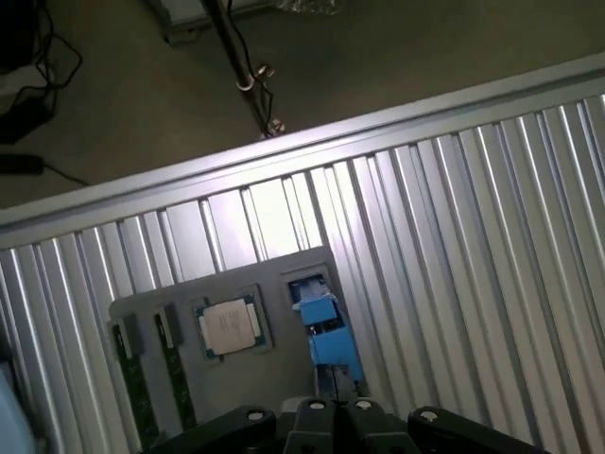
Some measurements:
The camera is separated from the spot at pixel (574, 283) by thirty-three centimetres.
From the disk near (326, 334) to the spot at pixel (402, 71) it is one hundred fifteen centimetres.
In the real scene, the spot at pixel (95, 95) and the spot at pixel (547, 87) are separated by one hundred twenty-six centimetres, point to point.
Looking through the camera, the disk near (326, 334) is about seventeen centimetres away.
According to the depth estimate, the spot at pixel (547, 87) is thirty-four centimetres from the camera.
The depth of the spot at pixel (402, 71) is one hundred fifteen centimetres.
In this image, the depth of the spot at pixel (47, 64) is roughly one hundred fifteen centimetres.
